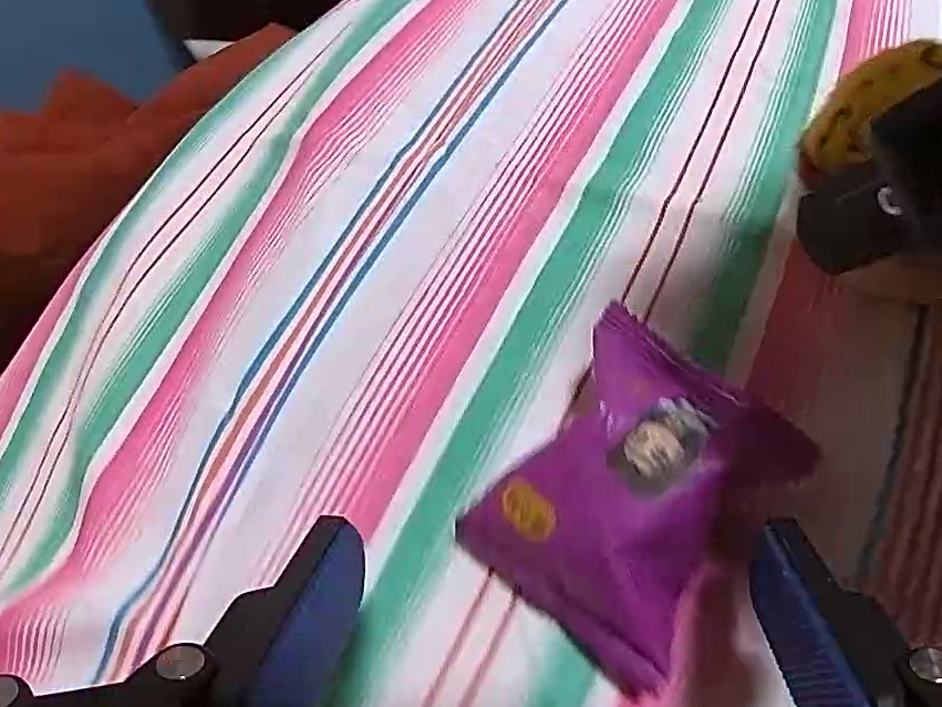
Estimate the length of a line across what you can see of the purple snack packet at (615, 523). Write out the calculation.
True size: about 6.2 cm
Edges: (549, 617), (720, 377)
Size in the image = sqrt((720 - 549)^2 + (617 - 377)^2) = 295 px
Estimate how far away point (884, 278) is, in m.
0.149
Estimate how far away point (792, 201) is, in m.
0.188
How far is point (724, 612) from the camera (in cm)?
13.4
